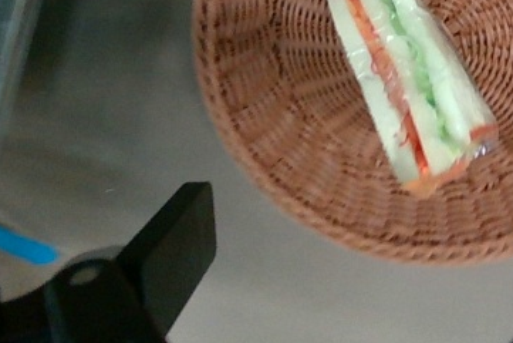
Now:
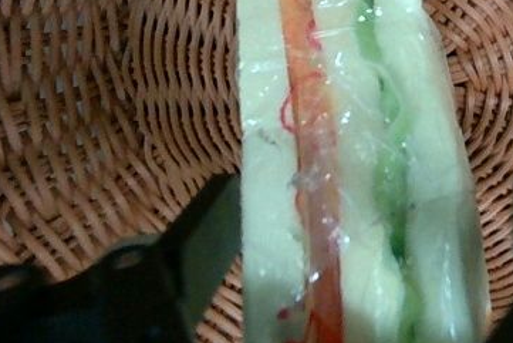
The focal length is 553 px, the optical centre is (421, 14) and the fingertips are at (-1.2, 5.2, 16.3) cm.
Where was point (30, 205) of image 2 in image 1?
[234, 97]
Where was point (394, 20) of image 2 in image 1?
[406, 14]
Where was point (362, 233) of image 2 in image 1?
[415, 99]
